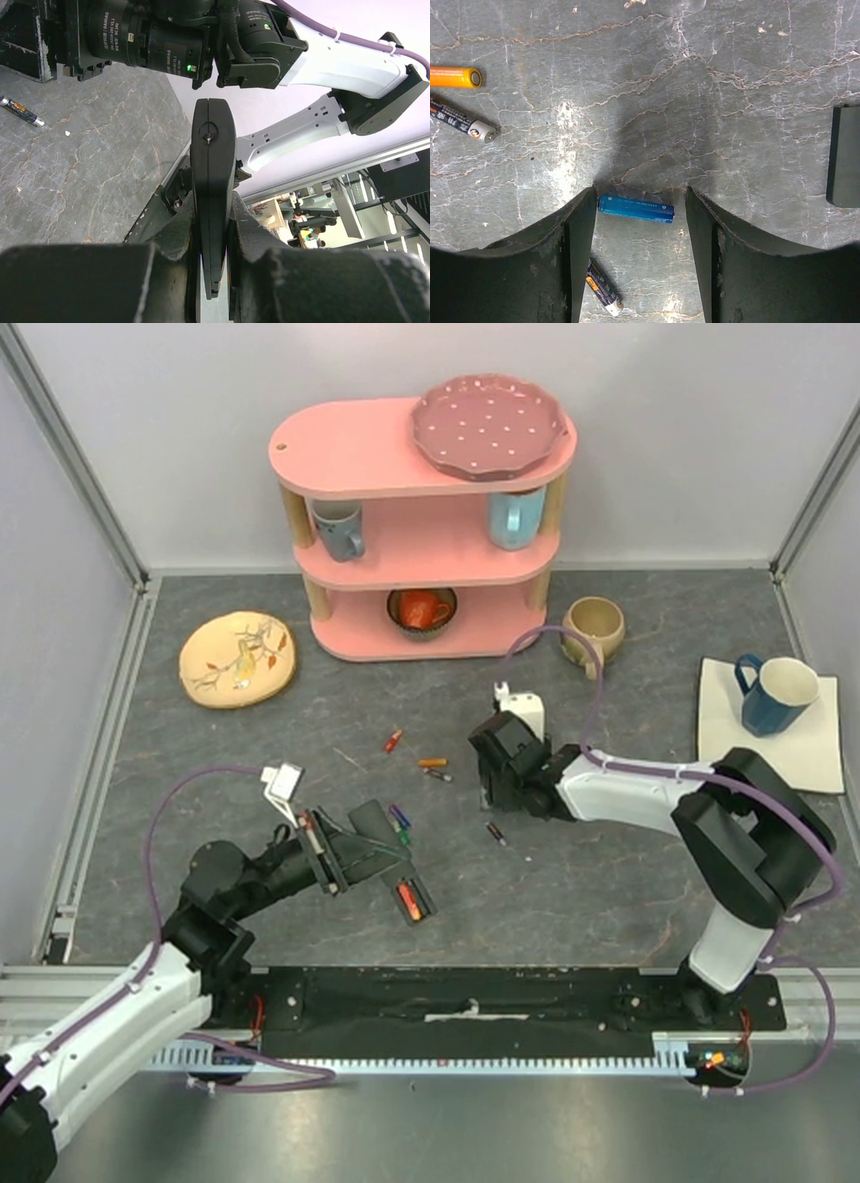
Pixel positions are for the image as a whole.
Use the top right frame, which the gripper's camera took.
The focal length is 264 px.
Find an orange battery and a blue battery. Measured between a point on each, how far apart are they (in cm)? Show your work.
Orange battery: pixel (453, 77), depth ≈ 13.1 cm
Blue battery: pixel (634, 207), depth ≈ 14.9 cm
Difference in the image plane ≈ 11.4 cm
Depth difference = 14.9 - 13.1 = 1.8 cm
Distance = sqrt(difference in the image plane^2 + depth difference^2) = sqrt(11.4^2 + 1.8^2) = 11.5 cm
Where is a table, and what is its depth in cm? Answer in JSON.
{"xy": [752, 102], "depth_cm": 14.0}
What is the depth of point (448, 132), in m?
0.148
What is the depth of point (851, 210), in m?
0.153
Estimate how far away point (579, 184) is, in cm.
15.3
